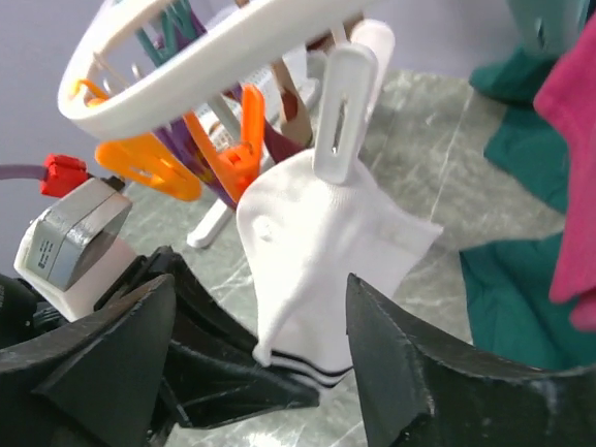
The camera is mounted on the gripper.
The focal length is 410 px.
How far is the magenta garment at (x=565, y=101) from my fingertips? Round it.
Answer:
The magenta garment at (x=565, y=101) is 36 centimeters away.
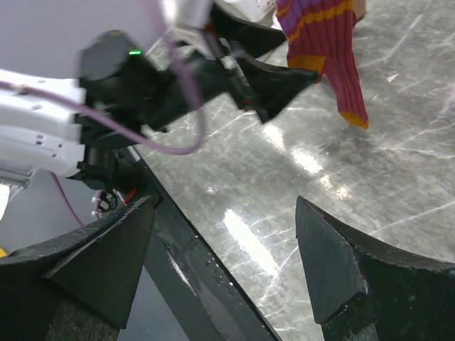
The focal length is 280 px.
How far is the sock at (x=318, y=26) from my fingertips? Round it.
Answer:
The sock at (x=318, y=26) is 22 centimeters away.
